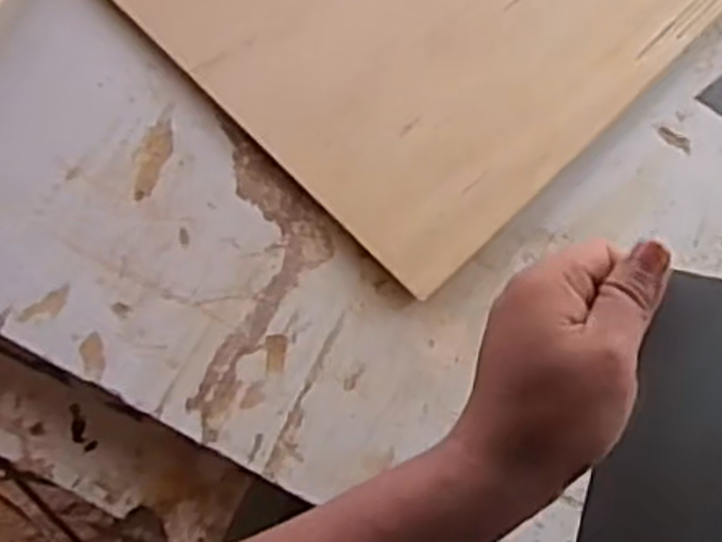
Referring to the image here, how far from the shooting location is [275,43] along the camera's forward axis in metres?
0.76

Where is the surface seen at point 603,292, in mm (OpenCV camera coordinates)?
(110, 9, 428)

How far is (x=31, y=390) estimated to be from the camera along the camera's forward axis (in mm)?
746

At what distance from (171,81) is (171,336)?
0.20m

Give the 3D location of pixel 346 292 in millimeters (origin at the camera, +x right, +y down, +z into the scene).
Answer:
(-7, 15, 715)

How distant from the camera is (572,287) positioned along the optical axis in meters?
0.42

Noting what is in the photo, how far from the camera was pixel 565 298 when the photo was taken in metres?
0.42

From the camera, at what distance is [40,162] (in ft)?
2.47

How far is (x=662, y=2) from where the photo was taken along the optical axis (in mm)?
737

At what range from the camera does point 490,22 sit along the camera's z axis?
0.74 m

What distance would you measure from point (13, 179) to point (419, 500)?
0.47m

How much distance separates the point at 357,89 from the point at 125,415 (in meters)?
0.29

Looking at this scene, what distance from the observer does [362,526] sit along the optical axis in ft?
1.31

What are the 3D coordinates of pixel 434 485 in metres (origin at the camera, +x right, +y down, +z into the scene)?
(0.032, 0.088, 0.402)

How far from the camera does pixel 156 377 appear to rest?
71.2 centimetres
